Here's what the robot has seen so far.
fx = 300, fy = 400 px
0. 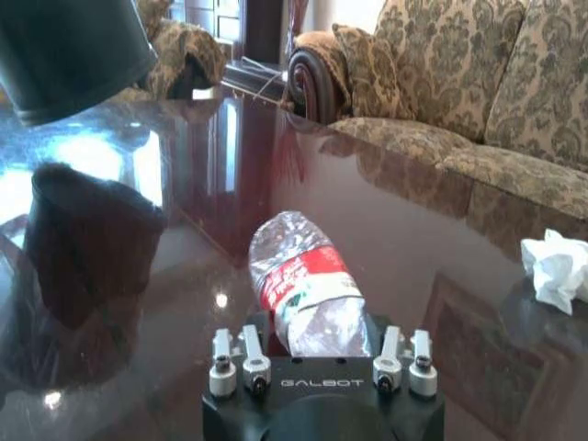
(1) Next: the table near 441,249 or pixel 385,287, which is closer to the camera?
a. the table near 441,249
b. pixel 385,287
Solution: b
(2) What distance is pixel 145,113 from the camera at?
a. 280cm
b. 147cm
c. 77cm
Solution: c
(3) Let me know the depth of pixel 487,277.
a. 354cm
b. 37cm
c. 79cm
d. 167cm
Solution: b
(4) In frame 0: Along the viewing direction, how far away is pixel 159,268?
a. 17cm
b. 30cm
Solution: b
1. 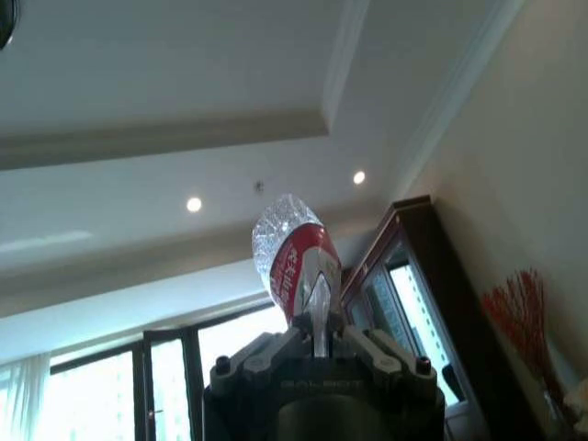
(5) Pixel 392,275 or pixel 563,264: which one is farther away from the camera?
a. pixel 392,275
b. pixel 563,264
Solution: a
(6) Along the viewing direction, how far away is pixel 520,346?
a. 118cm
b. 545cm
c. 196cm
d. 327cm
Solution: c
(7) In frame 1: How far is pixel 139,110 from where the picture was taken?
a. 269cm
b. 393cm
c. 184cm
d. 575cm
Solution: c
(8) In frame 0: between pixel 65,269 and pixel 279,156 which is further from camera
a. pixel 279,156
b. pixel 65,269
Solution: a
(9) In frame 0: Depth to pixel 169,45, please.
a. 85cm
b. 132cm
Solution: b
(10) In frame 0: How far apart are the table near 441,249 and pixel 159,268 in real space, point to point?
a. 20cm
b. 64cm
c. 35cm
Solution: c
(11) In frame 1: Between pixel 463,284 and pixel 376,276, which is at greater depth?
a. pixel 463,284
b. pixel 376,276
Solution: b
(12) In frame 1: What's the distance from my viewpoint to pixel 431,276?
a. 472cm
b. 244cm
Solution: b
